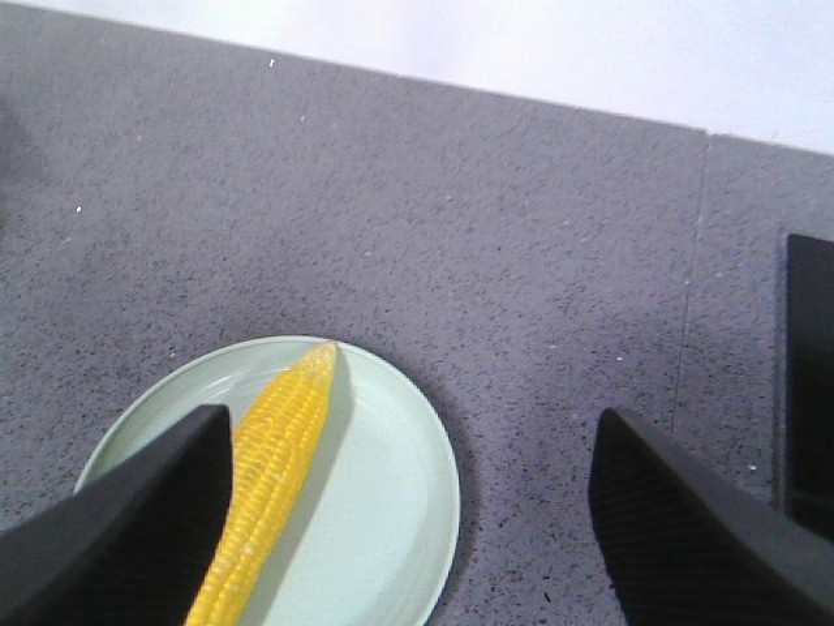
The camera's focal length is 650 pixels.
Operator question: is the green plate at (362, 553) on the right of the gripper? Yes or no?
no

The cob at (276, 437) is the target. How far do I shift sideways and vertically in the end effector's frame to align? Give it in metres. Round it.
Shift 0.07 metres to the left and 0.12 metres down.

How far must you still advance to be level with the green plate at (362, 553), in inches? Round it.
Roughly 6 inches.

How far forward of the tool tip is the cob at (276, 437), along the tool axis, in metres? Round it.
About 0.18 metres, forward only.

